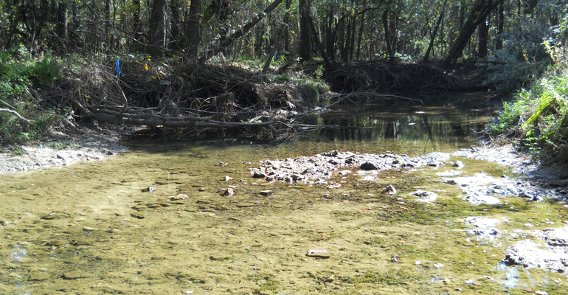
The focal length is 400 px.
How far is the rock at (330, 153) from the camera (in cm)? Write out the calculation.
Edge pixels: (321, 154), (338, 151)
Physical size ≈ 26.5 cm
Size in pixels = √((338 - 321)² + (154 - 151)²) = 17 px
Depth = focal length · physical size / size in pixels = 400 · 26.5 / 17 = 623.5 cm
